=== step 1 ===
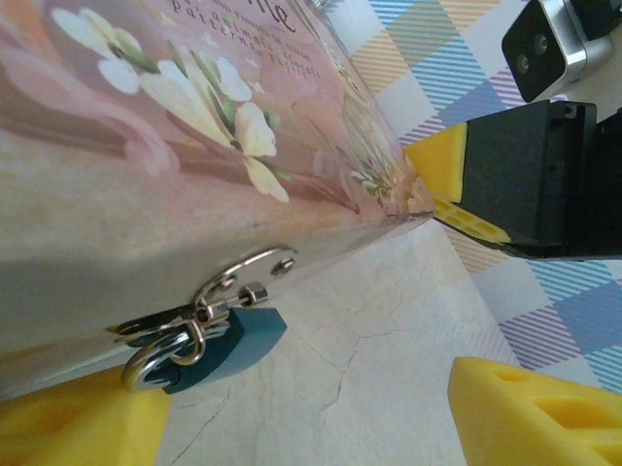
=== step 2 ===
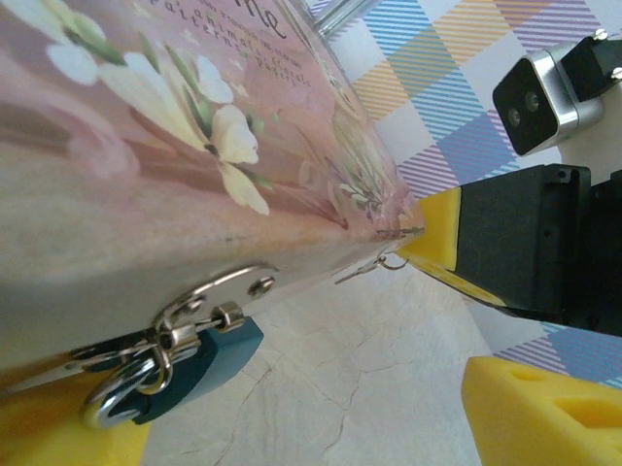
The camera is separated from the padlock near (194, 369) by 8 cm.
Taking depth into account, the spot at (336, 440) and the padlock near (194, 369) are 13 cm apart.
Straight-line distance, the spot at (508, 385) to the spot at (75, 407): 8 cm.
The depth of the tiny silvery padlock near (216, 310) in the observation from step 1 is 7 cm.
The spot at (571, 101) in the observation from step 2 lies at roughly 17 cm from the camera.
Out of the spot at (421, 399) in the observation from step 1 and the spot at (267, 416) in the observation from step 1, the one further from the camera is the spot at (421, 399) in the observation from step 1.
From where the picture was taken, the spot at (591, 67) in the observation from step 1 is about 17 cm away.
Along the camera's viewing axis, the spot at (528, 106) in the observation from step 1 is 15 cm out.
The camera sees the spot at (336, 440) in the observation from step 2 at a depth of 18 cm.
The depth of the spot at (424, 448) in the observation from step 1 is 23 cm.
